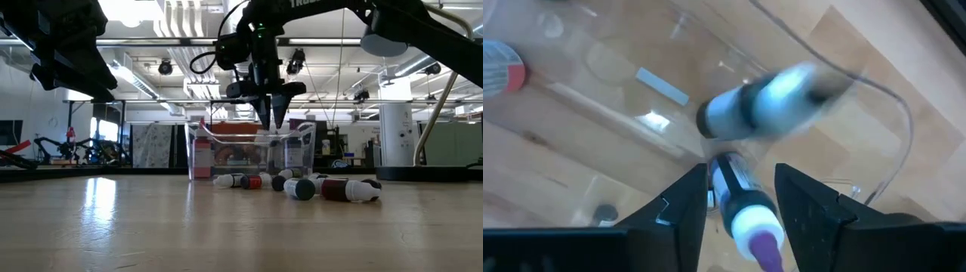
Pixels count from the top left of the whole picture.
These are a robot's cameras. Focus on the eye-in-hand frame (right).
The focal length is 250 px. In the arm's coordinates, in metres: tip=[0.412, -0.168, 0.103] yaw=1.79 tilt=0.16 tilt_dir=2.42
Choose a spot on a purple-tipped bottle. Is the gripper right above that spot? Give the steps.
Purple-tipped bottle: at (743, 219)
Going straight down, the gripper lands at: (724, 133)
Gap right in the image: about 0.002 m
Gap up in the image: about -0.031 m
Image right, in the arm's axes = (cos(yaw), sin(yaw)) = (cos(1.79), sin(1.79)) = (-0.217, 0.976)
Image up, in the arm's axes = (-sin(yaw), cos(yaw)) = (-0.976, -0.217)
Move = gap right * image right + gap up * image up = 0.002 * (-0.217, 0.976) + (-0.031) * (-0.976, -0.217) = (0.030, 0.009) m
Goal = tip + move = (0.412, -0.168) + (0.030, 0.009) = (0.442, -0.159) m
Length of the move = sqrt(0.030^2 + 0.009^2) = 0.031 m
Lined up (within 0.02 m)? 0.031 >= 0.02, so no
